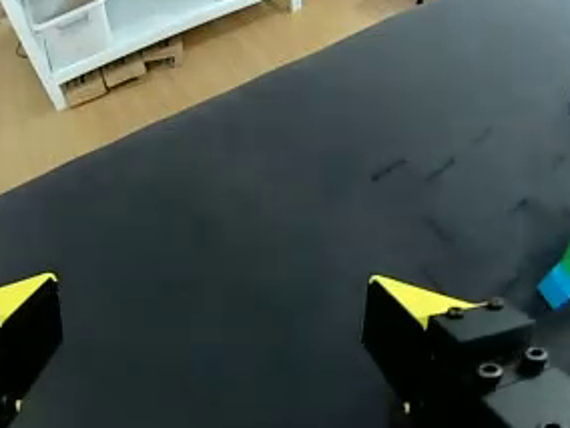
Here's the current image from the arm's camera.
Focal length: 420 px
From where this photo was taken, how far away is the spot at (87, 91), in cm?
~143.8cm.
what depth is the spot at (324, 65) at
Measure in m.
~0.478m.
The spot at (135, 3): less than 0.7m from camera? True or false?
False.
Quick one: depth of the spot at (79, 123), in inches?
~55.0in.
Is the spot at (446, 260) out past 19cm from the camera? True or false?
True.
